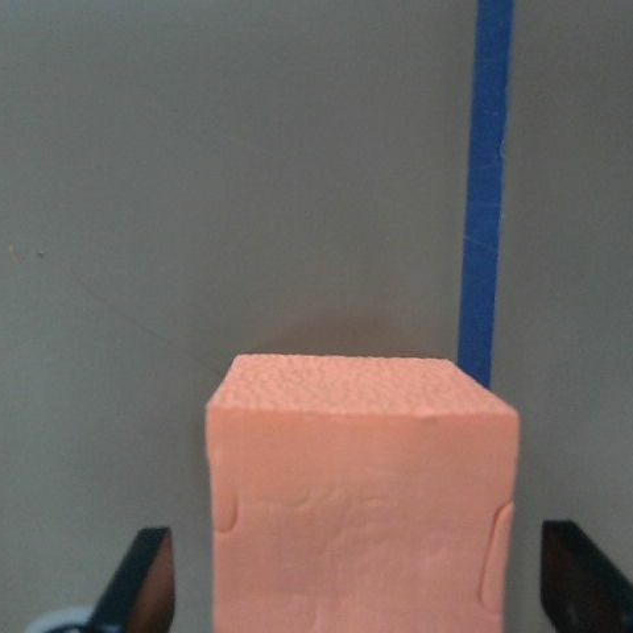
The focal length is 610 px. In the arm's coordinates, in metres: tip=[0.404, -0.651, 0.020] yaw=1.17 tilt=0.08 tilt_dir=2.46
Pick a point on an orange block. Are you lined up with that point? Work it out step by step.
Orange block: pixel (364, 501)
Going straight down, the gripper lands at: (352, 539)
Gap right in the picture ≈ -0.001 m
Gap up in the picture ≈ 0.023 m
Picture right, in the arm's axes = (cos(yaw), sin(yaw)) = (cos(1.17), sin(1.17)) = (0.390, 0.921)
Picture up, in the arm's axes = (-sin(yaw), cos(yaw)) = (-0.921, 0.390)
Move = gap right × picture right + gap up × picture up = -0.001 × (0.390, 0.921) + 0.023 × (-0.921, 0.390) = (-0.022, 0.008) m
Goal = tip + move = (0.404, -0.651) + (-0.022, 0.008) = (0.382, -0.643) m
Length of the move = √((-0.022)² + 0.008²) = 0.023 m
Lined up (within 0.02 m)? 0.023 ≥ 0.02, so no
